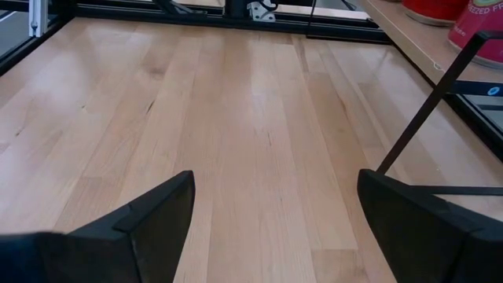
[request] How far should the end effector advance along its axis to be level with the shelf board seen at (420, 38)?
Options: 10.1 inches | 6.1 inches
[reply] 6.1 inches
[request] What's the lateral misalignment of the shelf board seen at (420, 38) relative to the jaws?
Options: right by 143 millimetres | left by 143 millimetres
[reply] right by 143 millimetres
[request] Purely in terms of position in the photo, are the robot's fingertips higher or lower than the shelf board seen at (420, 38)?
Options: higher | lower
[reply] lower
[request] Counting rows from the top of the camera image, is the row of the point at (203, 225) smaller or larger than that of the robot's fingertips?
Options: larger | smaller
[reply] larger
